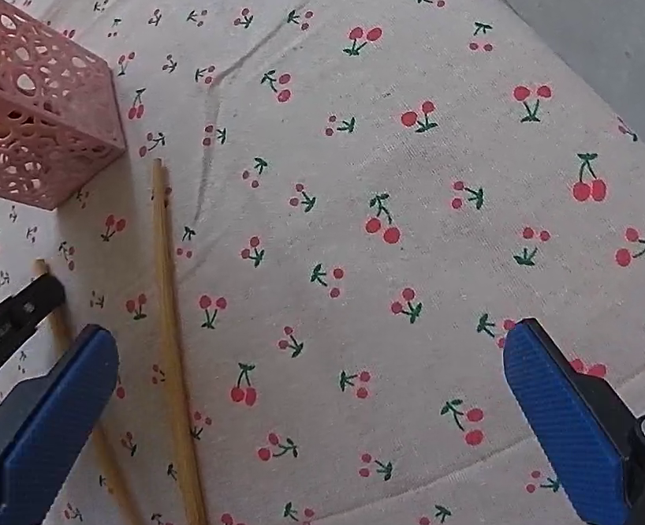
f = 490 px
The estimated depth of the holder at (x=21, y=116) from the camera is 0.176 metres.
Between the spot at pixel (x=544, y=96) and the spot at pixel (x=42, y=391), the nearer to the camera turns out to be the spot at pixel (x=42, y=391).
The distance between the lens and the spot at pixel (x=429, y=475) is 0.160 metres.
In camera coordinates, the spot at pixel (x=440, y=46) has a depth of 0.173 metres.
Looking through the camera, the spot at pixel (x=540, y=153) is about 0.155 metres away.
